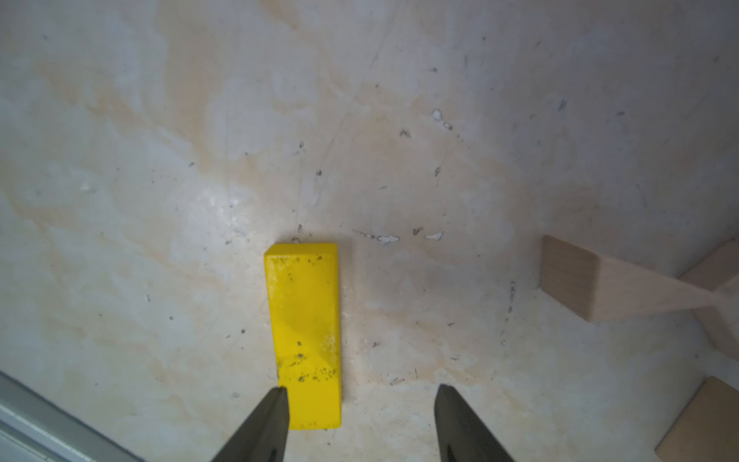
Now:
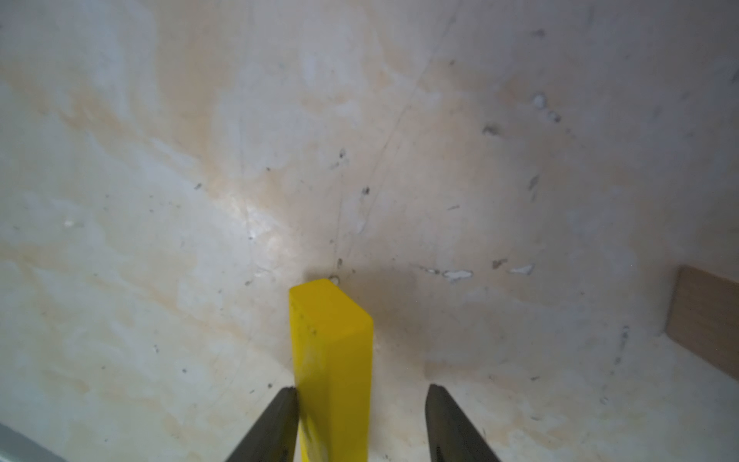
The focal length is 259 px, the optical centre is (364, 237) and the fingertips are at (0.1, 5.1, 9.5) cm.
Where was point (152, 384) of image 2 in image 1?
[142, 330]
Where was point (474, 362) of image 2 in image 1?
[404, 311]
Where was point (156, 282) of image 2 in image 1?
[152, 241]
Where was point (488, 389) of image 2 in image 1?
[416, 333]
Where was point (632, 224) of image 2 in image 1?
[508, 204]
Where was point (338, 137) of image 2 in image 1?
[298, 133]
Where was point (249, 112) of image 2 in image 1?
[233, 111]
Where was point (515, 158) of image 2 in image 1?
[423, 153]
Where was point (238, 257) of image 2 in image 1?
[221, 221]
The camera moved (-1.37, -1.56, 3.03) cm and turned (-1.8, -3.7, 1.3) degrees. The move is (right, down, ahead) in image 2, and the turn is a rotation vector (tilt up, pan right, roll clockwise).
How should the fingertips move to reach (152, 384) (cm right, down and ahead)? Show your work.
In image 1: (142, 330)
Lens distortion: small
Without the rotation = (142, 330) rotated by (1.8, 3.7, -1.3) degrees = (174, 321)
Shift in y = 321 - 384 = -63 px
Pixels from centre = 321 - 237 = 84 px
Depth = (focal length × move down - pixels from centre × move ahead) / shift = (259 × (-1.56) - 84 × 3.03) / (-63) = (-404.04 - 254.52) / (-63) = -658.56 / (-63) = 10.5 cm
Right of the camera ≈ -8.6 cm
Down from the camera ≈ 5.5 cm
From the fingertips = (right, down, depth) - fingertips = (-8.6, 5.5, 10.5) - (0.1, 5.1, 9.5) = (-8.7, 0.4, 1.0) cm
Between the fingers? no
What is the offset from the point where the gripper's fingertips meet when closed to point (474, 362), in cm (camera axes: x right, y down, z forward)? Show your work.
In image 1: (404, 311)
Lens distortion: small
Without the rotation = (404, 311) rotated by (1.8, 3.7, -1.3) degrees = (423, 302)
Shift in y = 302 - 362 = -60 px
Pixels from centre = 302 - 237 = 65 px
Depth = (focal length × move down - pixels from centre × move ahead) / shift = (259 × (-1.56) - 65 × 3.03) / (-60) = (-404.04 - 196.95) / (-60) = -600.99 / (-60) = 10.0 cm
Right of the camera ≈ 4.2 cm
Down from the camera ≈ 4.5 cm
From the fingertips = (right, down, depth) - fingertips = (4.2, 4.5, 10.0) - (0.1, 5.1, 9.5) = (4.1, -0.6, 0.5) cm
Between the fingers? maybe
